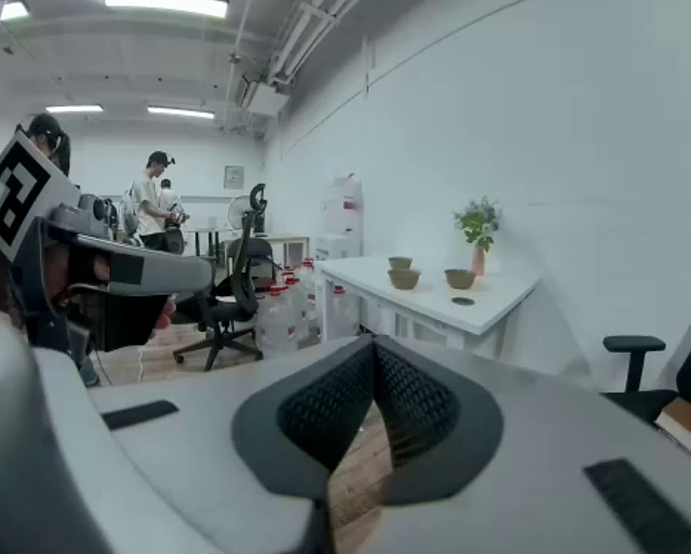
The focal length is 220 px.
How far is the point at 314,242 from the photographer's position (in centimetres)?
279.7

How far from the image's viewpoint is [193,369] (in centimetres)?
149.3

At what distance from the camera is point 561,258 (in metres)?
0.661

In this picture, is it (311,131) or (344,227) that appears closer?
(344,227)

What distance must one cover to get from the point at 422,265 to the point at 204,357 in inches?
68.07

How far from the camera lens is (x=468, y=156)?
92.7 cm

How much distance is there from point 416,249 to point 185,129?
19.612ft

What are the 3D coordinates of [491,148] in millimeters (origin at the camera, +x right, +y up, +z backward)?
(699, 592, -810)

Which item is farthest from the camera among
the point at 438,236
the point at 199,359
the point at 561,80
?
the point at 199,359

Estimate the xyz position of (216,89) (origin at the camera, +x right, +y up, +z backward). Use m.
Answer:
(-2.611, 3.362, -3.069)

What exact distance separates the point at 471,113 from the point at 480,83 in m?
0.176

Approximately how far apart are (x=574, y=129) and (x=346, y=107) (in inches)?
77.76

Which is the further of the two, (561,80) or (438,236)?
(438,236)

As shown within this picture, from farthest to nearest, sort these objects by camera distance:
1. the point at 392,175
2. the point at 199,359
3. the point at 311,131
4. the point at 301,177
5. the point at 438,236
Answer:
1. the point at 301,177
2. the point at 311,131
3. the point at 199,359
4. the point at 392,175
5. the point at 438,236

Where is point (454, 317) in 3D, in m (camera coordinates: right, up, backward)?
(0.260, -0.106, -0.507)

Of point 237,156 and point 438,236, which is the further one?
point 237,156

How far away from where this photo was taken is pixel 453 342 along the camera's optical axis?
0.534 meters

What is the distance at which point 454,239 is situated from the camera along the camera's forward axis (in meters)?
1.102

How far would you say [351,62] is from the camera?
1.646 metres

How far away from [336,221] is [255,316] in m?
0.949

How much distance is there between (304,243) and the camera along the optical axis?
9.688 ft

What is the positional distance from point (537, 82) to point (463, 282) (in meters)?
0.971

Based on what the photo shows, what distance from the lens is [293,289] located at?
1.765 meters
